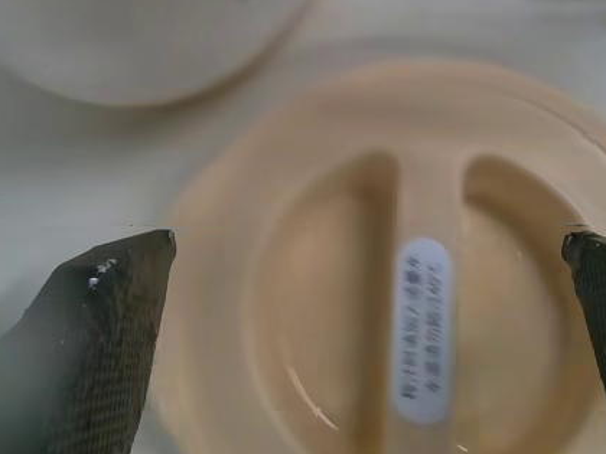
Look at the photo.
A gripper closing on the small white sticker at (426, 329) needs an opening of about 1.2 centimetres.
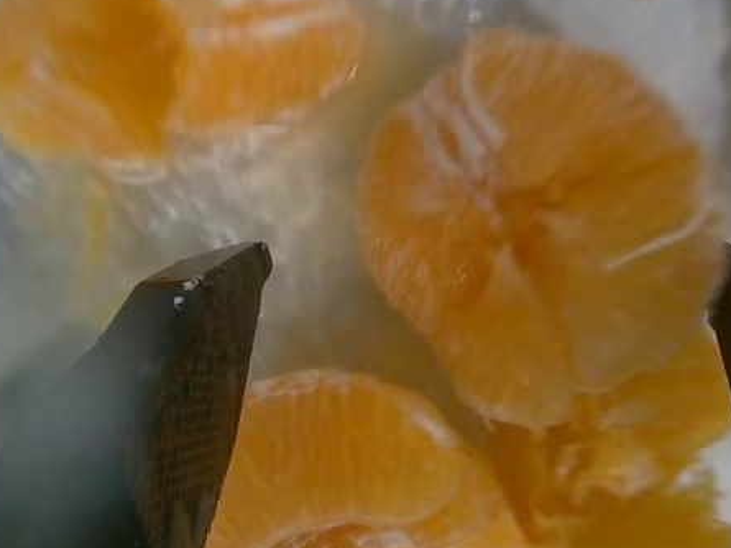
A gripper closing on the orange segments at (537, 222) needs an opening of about 5.0 centimetres.
